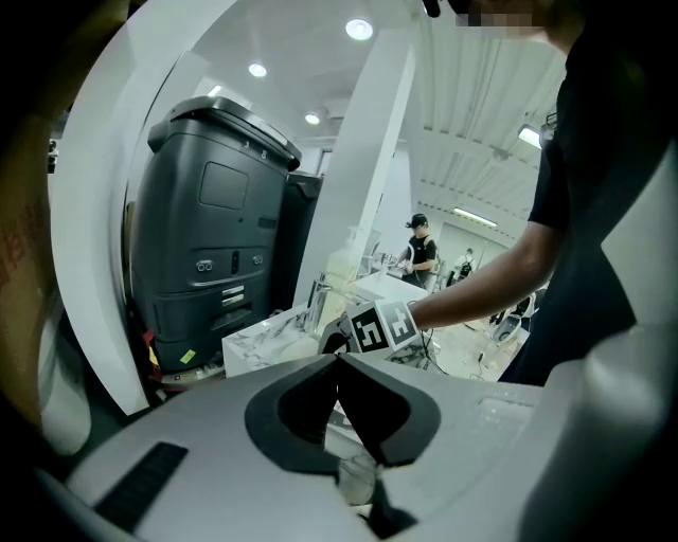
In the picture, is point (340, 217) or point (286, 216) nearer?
point (340, 217)

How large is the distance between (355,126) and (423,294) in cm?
121.2

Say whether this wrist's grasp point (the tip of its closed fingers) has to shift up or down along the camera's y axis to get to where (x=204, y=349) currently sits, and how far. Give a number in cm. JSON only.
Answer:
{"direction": "down", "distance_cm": 25.0}

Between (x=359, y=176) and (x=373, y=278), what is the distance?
2.293 ft

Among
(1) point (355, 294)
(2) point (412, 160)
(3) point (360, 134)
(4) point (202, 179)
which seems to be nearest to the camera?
(4) point (202, 179)

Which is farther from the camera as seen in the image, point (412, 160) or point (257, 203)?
point (412, 160)

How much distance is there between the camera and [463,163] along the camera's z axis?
198.5 centimetres

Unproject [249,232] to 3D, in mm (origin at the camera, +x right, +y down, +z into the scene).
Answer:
(-332, -146, 543)

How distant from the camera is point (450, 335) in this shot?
95.88 inches

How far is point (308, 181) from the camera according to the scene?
87.8 cm

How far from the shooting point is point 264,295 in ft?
2.406

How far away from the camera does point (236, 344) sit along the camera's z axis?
0.251 metres

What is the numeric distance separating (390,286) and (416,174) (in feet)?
9.639

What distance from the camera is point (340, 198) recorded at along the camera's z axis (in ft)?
2.263

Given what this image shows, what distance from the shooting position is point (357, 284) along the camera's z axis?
0.893 m

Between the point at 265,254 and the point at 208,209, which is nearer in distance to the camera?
the point at 208,209

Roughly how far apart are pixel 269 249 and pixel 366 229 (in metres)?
0.466

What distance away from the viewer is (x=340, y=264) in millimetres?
444

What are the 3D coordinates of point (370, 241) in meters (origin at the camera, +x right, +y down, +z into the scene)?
(0.366, -0.341, 1.804)

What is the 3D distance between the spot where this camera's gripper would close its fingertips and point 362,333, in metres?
0.104

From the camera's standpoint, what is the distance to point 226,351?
25.0 cm

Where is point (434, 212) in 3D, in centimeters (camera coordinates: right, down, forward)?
(316.7, -195.1, 462.1)

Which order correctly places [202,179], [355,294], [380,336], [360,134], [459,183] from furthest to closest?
1. [459,183]
2. [355,294]
3. [360,134]
4. [202,179]
5. [380,336]

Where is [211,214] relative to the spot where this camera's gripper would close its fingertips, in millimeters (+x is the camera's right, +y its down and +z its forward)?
(-385, -223, 276)

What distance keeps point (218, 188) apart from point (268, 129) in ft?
0.780

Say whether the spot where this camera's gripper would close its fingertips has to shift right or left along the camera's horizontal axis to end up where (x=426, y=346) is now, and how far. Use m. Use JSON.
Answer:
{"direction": "right", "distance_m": 0.279}

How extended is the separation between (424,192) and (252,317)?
485.4cm
